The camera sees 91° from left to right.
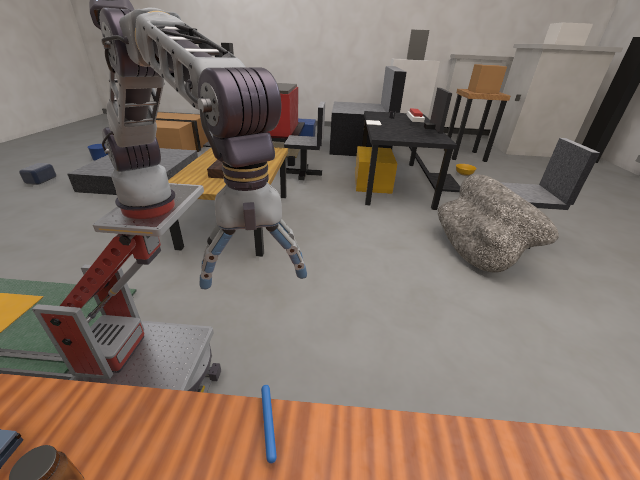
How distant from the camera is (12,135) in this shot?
5.160m

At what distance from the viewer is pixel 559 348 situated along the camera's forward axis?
6.398ft

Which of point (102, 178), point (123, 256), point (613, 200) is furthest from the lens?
point (613, 200)

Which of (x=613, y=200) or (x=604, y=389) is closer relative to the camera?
(x=604, y=389)

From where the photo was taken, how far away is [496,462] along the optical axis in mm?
692

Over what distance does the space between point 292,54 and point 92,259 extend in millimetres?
5508

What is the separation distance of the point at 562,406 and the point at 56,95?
8.330 meters

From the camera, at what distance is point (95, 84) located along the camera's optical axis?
680.7 centimetres

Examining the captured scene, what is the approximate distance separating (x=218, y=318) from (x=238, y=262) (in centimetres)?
61.6

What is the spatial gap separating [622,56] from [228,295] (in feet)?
24.239

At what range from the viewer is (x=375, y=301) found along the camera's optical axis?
88.29 inches

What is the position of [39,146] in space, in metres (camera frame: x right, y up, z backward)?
(-4.381, 1.460, -4.915)

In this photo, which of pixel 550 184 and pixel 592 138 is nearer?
pixel 550 184

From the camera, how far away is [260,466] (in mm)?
668

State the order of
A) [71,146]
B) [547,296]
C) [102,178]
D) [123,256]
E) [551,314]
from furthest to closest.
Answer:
[71,146] > [102,178] > [547,296] > [551,314] > [123,256]

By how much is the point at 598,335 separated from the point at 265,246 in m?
2.478

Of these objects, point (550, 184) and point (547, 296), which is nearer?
point (547, 296)

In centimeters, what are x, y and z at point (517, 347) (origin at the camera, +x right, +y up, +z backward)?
(122.0, -66.4, -194.4)

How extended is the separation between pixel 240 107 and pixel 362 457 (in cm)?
73.4

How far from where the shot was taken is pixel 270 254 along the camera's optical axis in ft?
8.804

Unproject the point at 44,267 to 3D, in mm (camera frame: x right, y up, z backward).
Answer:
(-2117, -211, -2418)

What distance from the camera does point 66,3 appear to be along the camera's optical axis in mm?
5971

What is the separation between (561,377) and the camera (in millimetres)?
1776
